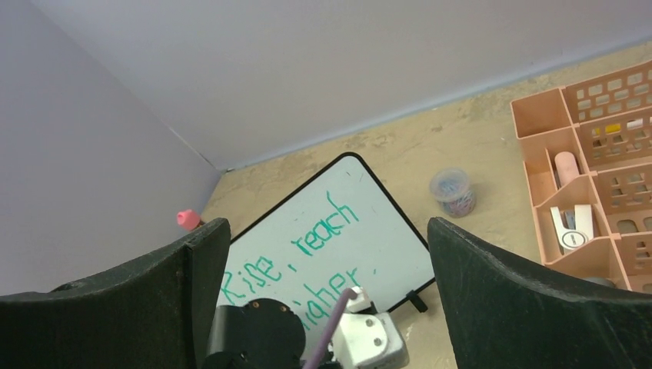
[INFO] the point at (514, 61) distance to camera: 640 mm
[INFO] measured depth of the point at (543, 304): 68 mm
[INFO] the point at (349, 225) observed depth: 444 mm
